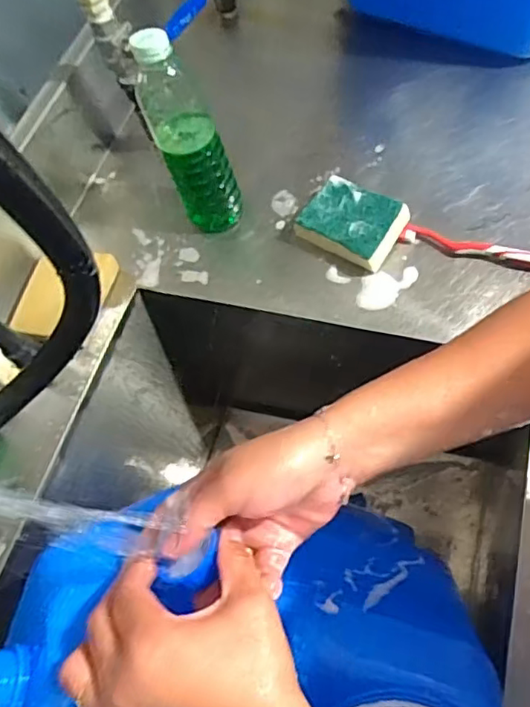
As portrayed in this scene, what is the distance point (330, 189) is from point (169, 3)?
401 mm

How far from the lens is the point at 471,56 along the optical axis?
704mm

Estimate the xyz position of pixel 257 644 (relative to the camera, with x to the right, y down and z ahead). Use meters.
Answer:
(-0.001, 0.146, 0.301)

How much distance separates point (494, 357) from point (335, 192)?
325 millimetres

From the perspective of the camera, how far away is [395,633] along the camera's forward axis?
372mm

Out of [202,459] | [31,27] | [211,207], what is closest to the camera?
[211,207]

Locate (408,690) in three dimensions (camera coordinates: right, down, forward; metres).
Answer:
(0.086, 0.197, 0.337)

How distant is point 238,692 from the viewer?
0.288 meters

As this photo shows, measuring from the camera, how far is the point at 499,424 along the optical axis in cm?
35.7

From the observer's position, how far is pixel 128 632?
300 millimetres

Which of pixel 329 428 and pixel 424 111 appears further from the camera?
pixel 424 111

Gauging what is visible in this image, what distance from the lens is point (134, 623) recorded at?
301 mm

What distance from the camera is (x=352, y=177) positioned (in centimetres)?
66.1

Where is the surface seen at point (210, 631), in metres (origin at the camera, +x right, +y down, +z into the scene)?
(-0.024, 0.137, 0.301)

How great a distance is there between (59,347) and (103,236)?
0.285 meters

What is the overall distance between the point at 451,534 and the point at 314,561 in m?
0.435

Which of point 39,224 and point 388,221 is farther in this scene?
point 388,221

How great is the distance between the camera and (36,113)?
2.230 ft

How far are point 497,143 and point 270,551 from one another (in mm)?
536

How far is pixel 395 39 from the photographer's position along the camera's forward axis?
71.8cm

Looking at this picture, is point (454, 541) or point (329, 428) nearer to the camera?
point (329, 428)

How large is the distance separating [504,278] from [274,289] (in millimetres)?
241

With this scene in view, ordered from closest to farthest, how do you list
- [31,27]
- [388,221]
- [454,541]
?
[388,221]
[31,27]
[454,541]
